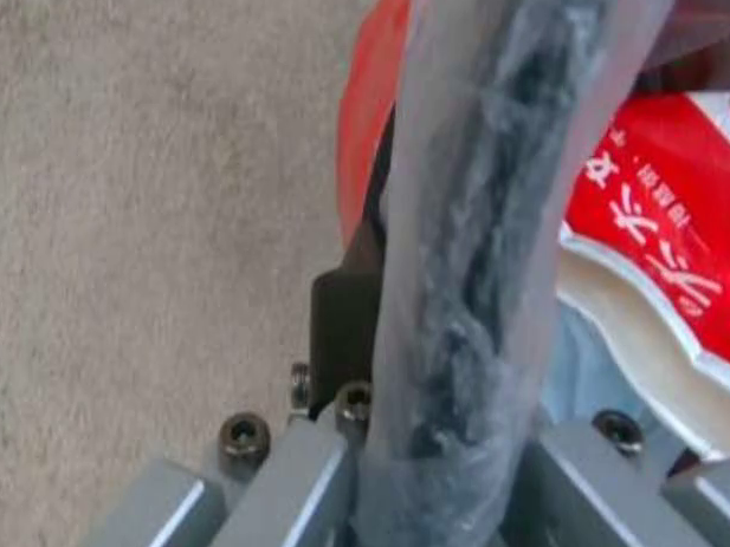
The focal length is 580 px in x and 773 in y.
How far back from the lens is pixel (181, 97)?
37.0 cm
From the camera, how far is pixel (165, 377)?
36.5 cm
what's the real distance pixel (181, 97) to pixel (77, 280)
11.0 cm
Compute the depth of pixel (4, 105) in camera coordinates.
35.3 cm
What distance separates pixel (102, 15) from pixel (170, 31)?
4.4 cm
